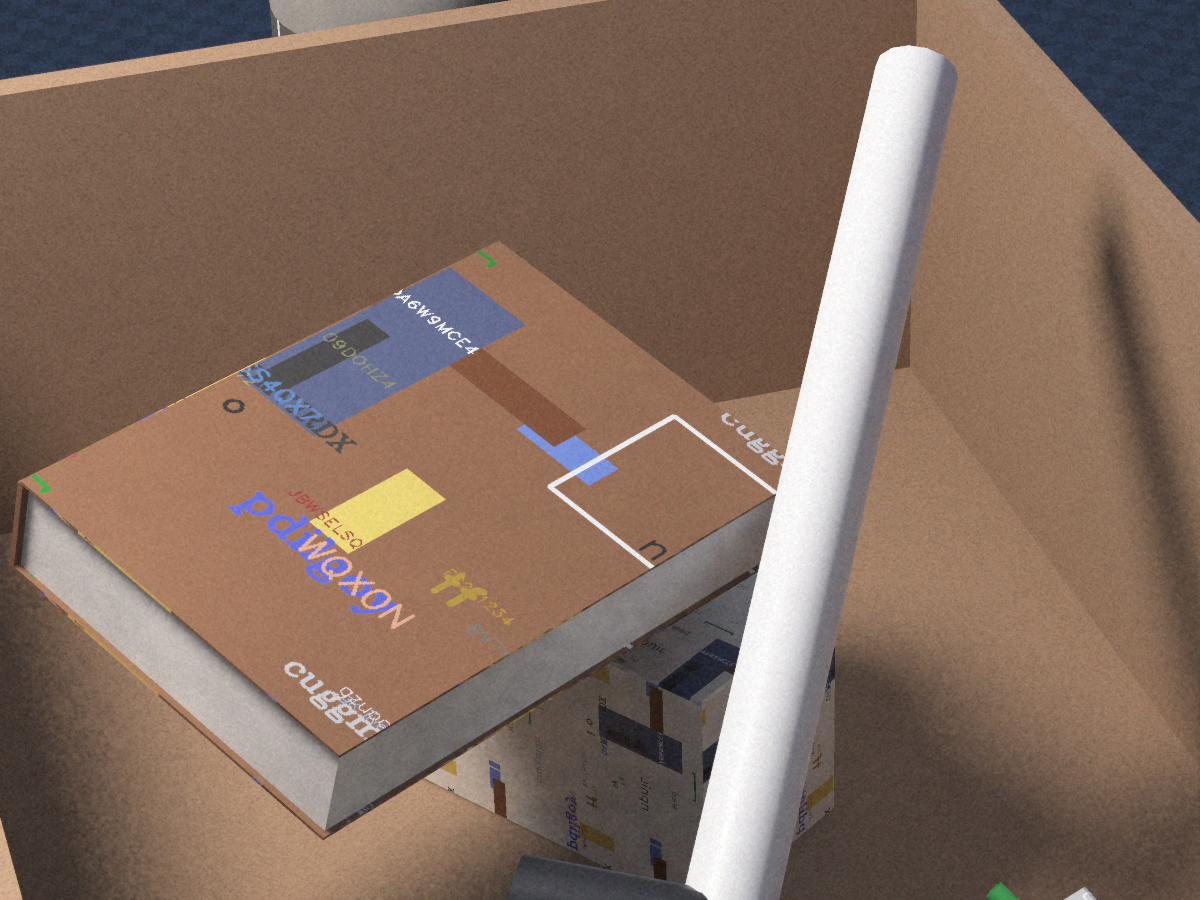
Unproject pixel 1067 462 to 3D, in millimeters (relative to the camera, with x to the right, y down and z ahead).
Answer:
(154, 4, 1245)

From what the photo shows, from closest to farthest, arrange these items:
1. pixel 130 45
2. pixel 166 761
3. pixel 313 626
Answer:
pixel 313 626, pixel 166 761, pixel 130 45

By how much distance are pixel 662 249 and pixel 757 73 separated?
0.07 meters

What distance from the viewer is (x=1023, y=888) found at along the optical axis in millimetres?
1133

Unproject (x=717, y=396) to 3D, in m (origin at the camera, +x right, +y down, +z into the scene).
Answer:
(0.043, -0.019, 1.368)

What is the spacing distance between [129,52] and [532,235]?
1759mm

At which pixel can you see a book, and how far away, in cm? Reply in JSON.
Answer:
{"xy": [400, 531], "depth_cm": 102.2}

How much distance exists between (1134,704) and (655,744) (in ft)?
0.61

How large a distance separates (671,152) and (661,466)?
0.887ft

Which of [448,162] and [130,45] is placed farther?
[130,45]

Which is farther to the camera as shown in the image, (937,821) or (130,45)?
(130,45)

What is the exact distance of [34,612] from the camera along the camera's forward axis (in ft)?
4.16

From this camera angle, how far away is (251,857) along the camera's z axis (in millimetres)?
1156

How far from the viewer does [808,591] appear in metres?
1.02

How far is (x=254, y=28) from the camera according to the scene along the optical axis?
304.7cm

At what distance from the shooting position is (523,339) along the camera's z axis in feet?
3.58

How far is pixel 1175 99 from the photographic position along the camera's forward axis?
2.90 metres

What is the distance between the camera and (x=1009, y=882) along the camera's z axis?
113.6cm
